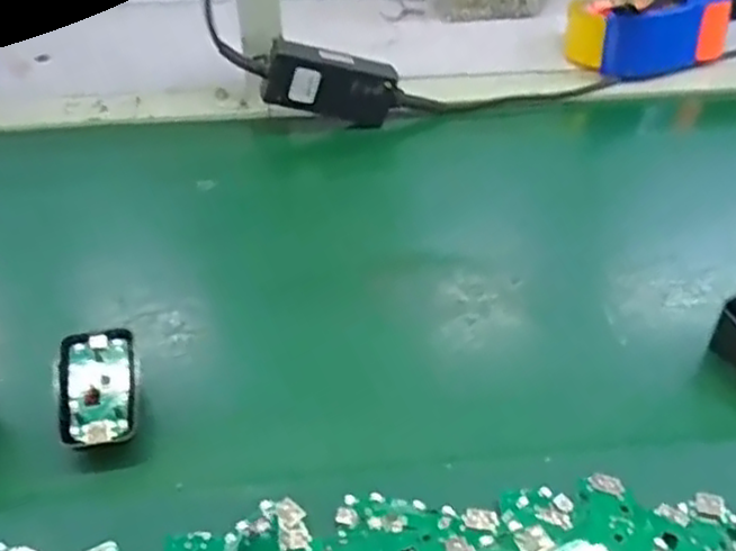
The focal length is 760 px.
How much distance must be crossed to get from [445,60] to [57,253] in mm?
438

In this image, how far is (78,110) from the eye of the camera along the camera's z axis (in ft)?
2.318

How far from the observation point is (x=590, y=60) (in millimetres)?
771

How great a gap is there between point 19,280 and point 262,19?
0.311 metres

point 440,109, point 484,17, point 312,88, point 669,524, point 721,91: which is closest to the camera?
point 669,524

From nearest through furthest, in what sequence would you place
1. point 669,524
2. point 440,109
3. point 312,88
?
point 669,524
point 312,88
point 440,109

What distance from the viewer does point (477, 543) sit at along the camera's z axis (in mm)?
358

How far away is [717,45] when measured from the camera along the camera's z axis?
2.542 feet

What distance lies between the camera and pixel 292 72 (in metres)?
0.650

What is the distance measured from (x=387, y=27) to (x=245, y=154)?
263 mm

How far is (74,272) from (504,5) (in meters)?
0.558

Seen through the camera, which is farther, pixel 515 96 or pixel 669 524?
pixel 515 96

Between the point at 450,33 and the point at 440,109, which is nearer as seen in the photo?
the point at 440,109

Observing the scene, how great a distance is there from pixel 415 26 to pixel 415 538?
640mm

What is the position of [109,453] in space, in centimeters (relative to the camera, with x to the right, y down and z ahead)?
(-14.2, 9.8, 42.1)

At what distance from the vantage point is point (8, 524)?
15.35 inches

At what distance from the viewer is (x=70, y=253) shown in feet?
2.226

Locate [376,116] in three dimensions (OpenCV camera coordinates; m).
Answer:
(0.008, -0.144, 0.692)

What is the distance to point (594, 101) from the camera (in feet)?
2.450

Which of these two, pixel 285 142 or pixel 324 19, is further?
pixel 324 19

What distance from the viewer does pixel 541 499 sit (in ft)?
1.282

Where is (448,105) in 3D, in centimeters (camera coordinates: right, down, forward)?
(7.6, -16.0, 71.8)

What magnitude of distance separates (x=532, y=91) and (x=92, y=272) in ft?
1.438
